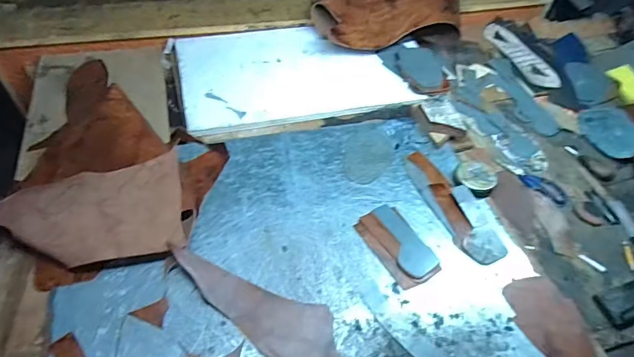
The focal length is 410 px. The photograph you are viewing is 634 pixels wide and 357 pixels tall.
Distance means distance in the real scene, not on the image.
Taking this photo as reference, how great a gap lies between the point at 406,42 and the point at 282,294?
2.500 ft

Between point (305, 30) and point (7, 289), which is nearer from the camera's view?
point (7, 289)

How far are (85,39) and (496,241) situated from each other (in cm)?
102.7

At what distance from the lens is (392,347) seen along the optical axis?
590mm

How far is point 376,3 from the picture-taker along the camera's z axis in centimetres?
102.2

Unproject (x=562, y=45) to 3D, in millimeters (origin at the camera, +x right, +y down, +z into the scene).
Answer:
(712, -387, 1229)

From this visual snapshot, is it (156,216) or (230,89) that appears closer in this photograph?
(156,216)

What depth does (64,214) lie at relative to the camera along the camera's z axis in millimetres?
627

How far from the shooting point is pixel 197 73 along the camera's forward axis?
3.050 feet

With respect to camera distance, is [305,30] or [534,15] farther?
[534,15]

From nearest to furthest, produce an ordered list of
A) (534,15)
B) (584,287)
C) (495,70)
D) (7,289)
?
(7,289), (584,287), (495,70), (534,15)

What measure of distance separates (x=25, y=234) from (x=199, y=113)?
1.305ft

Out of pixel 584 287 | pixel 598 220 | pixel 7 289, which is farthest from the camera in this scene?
pixel 598 220

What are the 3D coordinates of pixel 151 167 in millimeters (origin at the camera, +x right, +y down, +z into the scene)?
(-296, -20, 706)

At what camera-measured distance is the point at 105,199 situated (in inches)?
25.83

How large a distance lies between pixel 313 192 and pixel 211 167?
20.5 cm

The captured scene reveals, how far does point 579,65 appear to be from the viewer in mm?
1141

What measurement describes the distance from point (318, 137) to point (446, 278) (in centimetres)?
37.8

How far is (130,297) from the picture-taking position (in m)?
0.60

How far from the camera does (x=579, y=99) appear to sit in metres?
1.05

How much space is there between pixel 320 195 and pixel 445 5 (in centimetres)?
60.2

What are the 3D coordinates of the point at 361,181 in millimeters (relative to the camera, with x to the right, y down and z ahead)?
(84, 6, 790)

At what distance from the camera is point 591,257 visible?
0.75 meters
